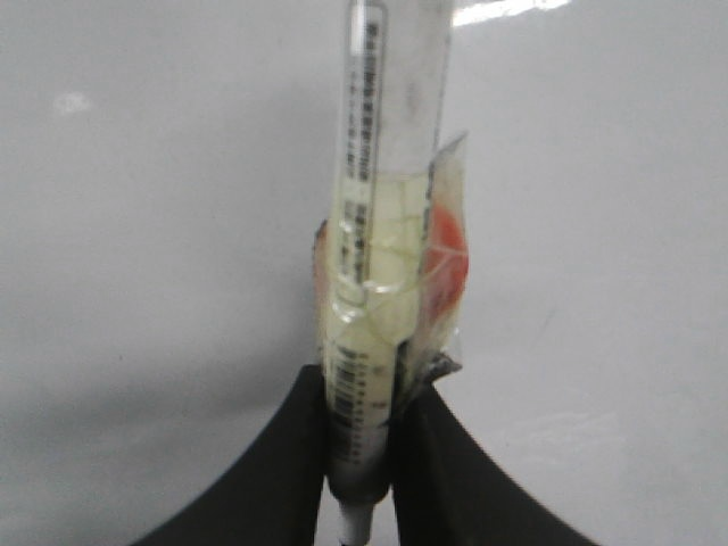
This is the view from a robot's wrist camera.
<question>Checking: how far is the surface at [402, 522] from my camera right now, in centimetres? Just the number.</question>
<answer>10</answer>
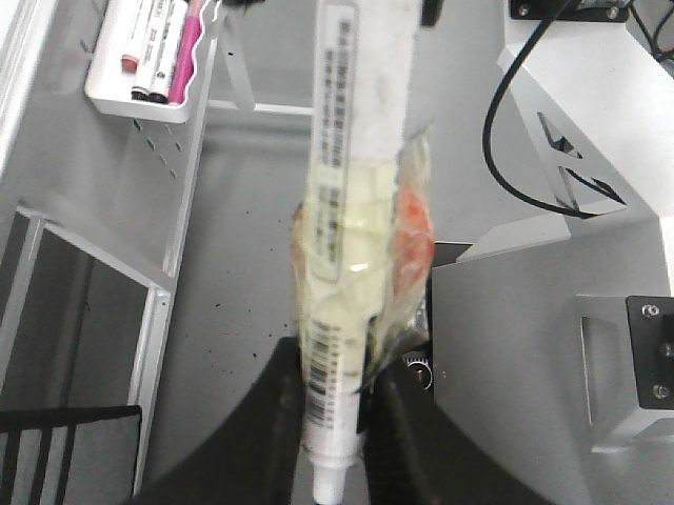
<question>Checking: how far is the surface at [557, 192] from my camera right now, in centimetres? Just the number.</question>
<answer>52</answer>
